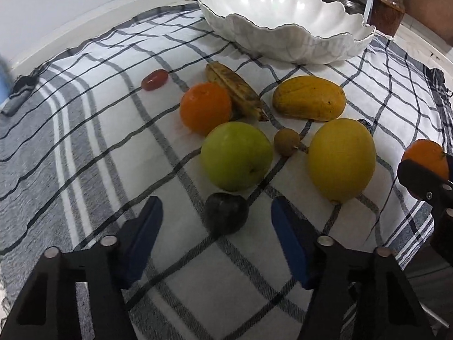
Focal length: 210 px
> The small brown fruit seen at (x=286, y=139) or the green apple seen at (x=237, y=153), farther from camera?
The small brown fruit.
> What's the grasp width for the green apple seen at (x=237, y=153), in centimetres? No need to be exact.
About 5 centimetres.
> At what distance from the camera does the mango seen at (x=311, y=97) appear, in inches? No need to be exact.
About 7 inches.
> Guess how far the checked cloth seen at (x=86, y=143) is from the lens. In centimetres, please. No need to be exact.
About 19 centimetres.
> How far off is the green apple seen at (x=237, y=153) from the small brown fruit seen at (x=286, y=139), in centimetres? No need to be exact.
About 6 centimetres.
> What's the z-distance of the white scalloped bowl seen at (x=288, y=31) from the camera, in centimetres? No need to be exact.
About 18 centimetres.
